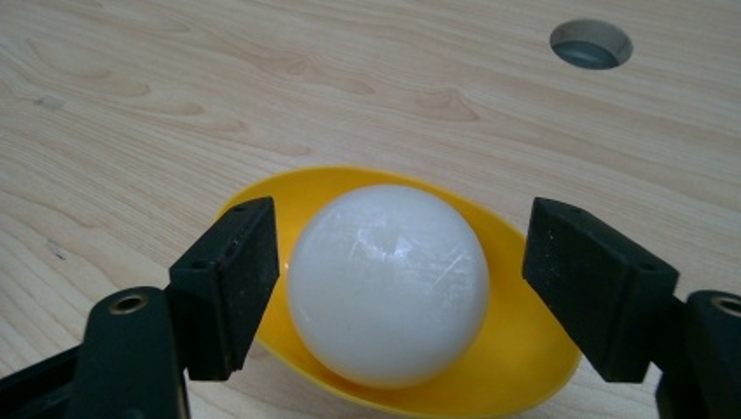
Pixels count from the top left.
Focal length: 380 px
Prompt: How far away does the yellow bowl sit from the point where this was shot?
Response: About 118 mm.

Prompt: How far away does the white ball sit from the point where this was shot?
Response: About 113 mm.

Prompt: Could you tell me how far apart the yellow bowl near (516,365) and the white ball near (390,273) really are?
Response: About 50 mm.

Prompt: I'd like to know the width of the white ball.
Response: About 62 mm.

